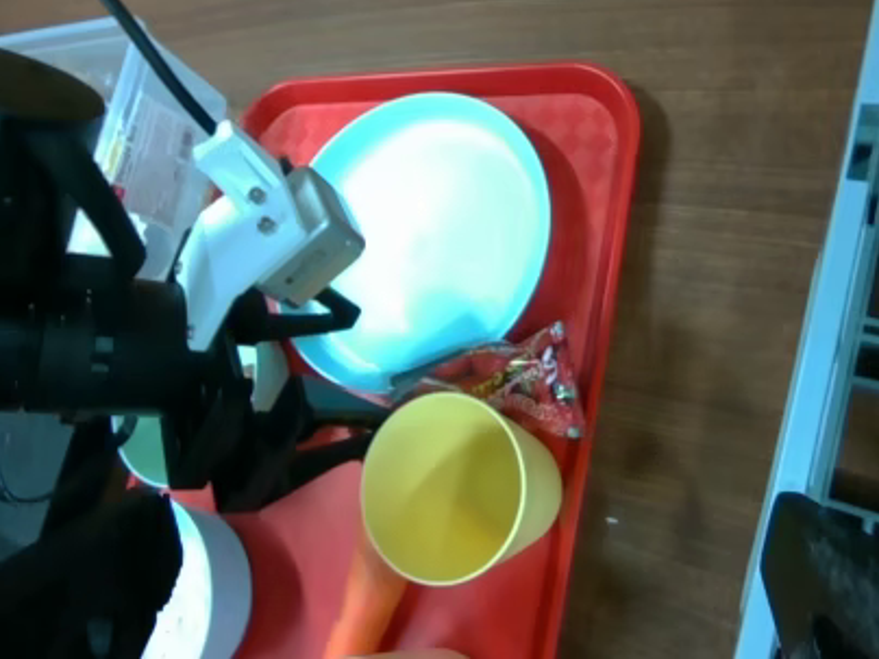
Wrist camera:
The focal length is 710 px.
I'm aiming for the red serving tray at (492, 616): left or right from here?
Right.
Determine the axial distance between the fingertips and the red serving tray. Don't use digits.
Seven inches.
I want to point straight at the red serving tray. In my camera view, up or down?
Down.
